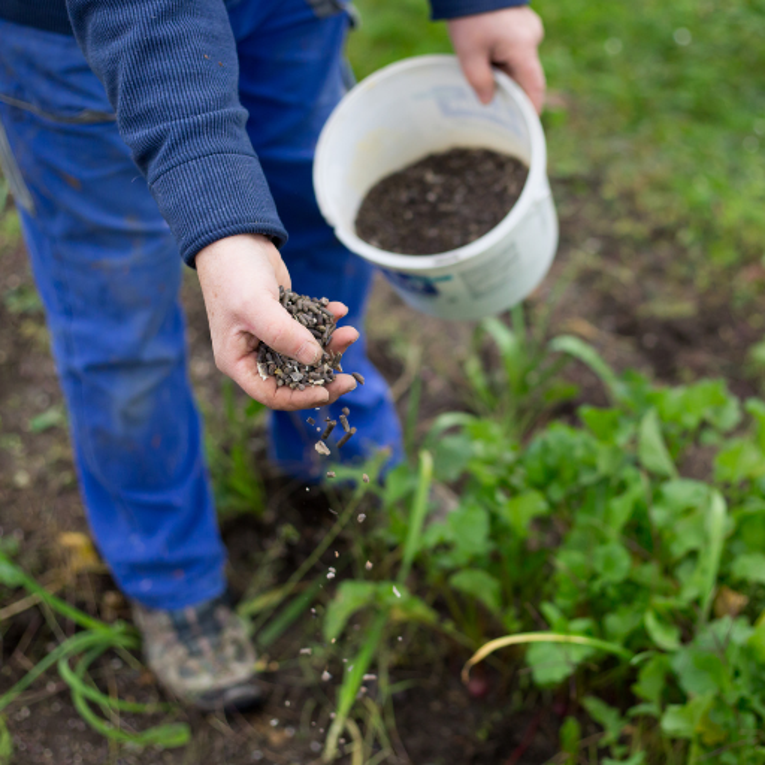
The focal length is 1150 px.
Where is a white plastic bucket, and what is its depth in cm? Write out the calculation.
Pixel: (416, 133)
Edge pixels: (371, 76), (517, 301)
Apparent size = sqrt((517 - 371)^2 + (301 - 76)^2) = 268 px
Real size ≈ 25.9 cm
Distance = focal length * real size / apparent size = 1150 * 25.9 / 268 = 111.1 cm
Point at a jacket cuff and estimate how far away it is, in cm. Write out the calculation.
Pixel: (217, 202)
Edge pixels: (154, 197), (275, 206)
Apparent size = sqrt((275 - 154)^2 + (206 - 197)^2) = 121 px
Real size ≈ 8.6 cm
Distance = focal length * real size / apparent size = 1150 * 8.6 / 121 = 81.7 cm
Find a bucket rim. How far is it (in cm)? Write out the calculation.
Pixel: (487, 239)
Edge pixels: (317, 194), (544, 153)
Apparent size = sqrt((544 - 317)^2 + (194 - 153)^2) = 231 px
Real size ≈ 20.5 cm
Distance = focal length * real size / apparent size = 1150 * 20.5 / 231 = 102.1 cm
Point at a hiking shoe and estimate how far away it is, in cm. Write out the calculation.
Pixel: (200, 655)
Edge pixels: (133, 604), (260, 700)
Apparent size = sqrt((260 - 133)^2 + (700 - 604)^2) = 159 px
Real size ≈ 16.6 cm
Distance = focal length * real size / apparent size = 1150 * 16.6 / 159 = 120.1 cm
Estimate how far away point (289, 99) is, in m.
1.081
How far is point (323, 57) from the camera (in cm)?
109.0
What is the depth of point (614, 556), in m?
1.021
